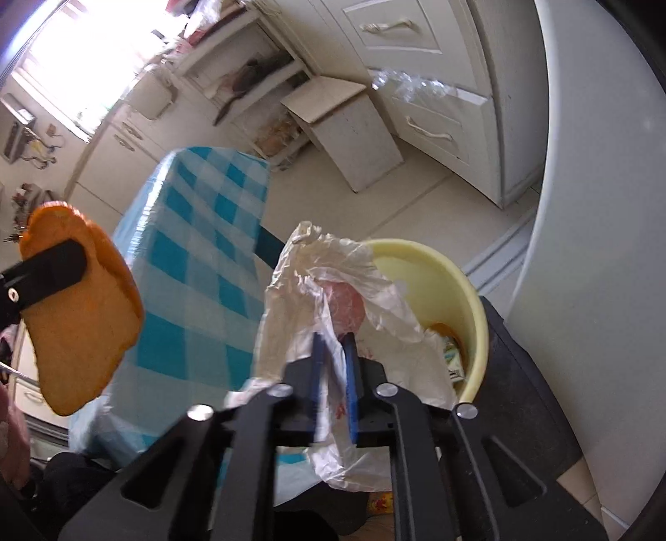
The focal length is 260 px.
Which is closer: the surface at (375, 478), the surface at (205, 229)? surface at (375, 478)
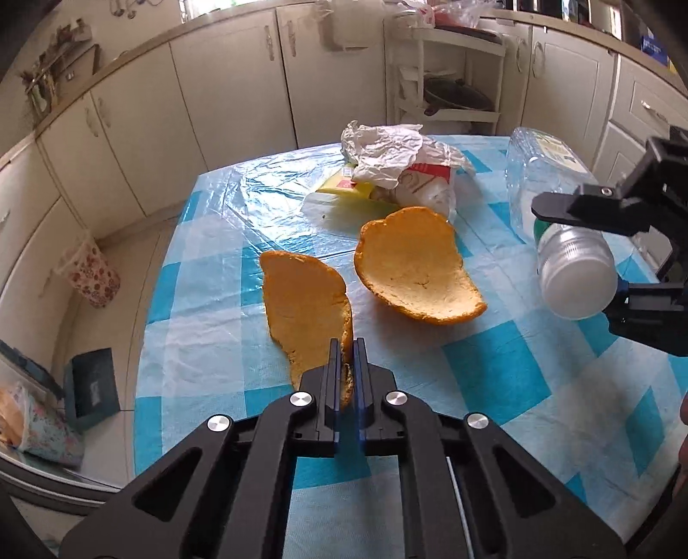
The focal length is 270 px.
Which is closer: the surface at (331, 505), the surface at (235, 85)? surface at (331, 505)
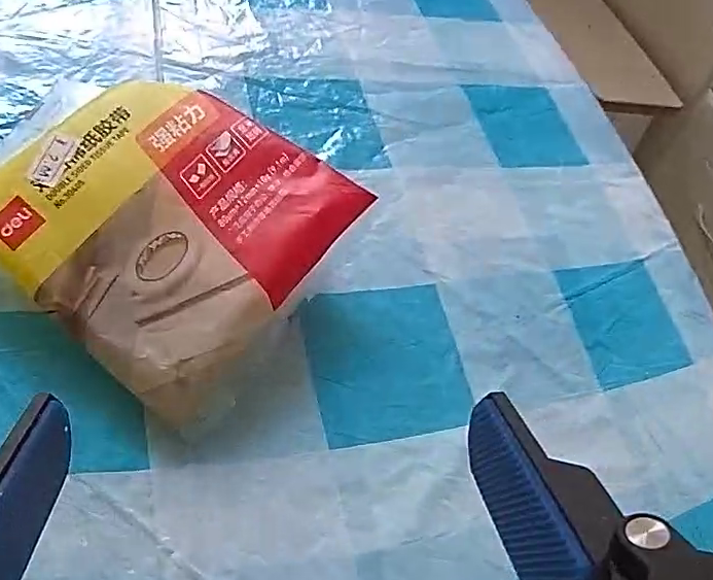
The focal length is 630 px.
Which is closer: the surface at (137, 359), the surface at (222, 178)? surface at (137, 359)
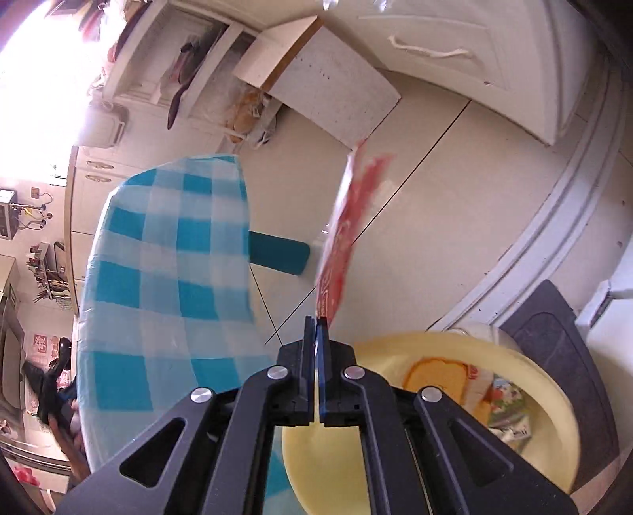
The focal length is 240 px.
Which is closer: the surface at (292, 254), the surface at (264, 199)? surface at (292, 254)
